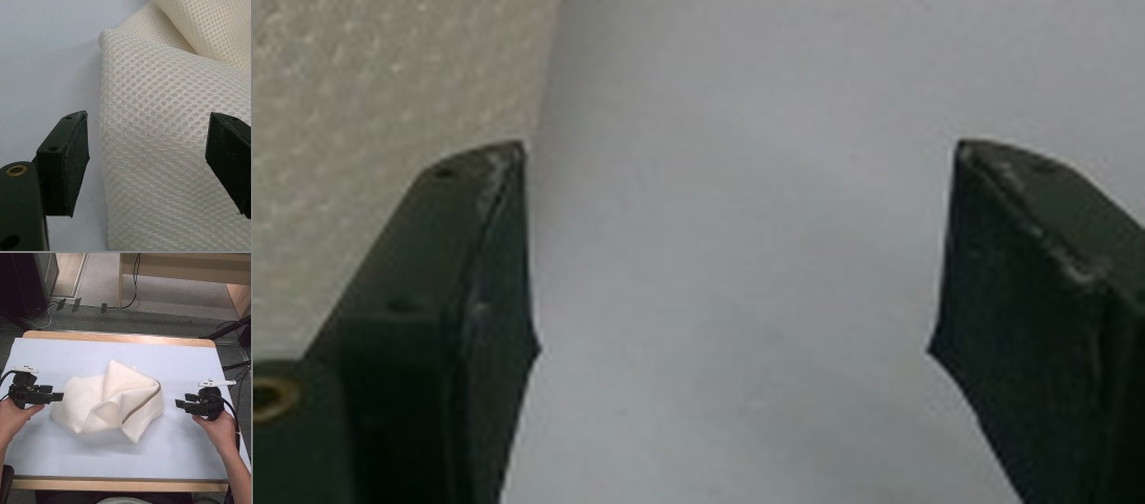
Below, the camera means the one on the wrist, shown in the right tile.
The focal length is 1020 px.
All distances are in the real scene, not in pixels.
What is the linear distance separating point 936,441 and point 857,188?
4.4cm

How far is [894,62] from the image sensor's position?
0.594ft

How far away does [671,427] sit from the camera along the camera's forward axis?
16.1 centimetres

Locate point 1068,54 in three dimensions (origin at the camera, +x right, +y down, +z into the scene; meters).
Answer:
(0.064, -0.035, 0.175)

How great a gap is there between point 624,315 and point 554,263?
0.017 meters

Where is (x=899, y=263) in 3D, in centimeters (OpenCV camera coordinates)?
(3.2, 0.2, 16.5)

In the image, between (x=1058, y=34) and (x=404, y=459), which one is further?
(x=1058, y=34)

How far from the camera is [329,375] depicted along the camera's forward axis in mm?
72

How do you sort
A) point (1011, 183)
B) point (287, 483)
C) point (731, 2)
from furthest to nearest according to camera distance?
1. point (731, 2)
2. point (1011, 183)
3. point (287, 483)

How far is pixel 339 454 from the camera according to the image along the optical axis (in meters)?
0.065

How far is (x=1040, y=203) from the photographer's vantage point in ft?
0.300

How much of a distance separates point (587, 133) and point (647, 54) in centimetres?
2.0

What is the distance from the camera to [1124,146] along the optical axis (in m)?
0.166

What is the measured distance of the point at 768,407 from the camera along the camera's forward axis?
0.159 metres

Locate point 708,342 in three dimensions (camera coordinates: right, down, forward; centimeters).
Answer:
(0.1, 1.5, 16.6)

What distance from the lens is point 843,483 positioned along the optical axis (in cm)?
15.2

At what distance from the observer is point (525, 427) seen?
0.166 metres

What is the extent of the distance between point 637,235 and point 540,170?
0.080 ft

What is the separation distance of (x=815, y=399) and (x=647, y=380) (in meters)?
0.027

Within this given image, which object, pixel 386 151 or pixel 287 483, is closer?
pixel 287 483

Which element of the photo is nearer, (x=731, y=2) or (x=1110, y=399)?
(x=1110, y=399)

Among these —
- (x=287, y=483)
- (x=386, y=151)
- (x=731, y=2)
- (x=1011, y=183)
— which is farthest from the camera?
(x=731, y=2)
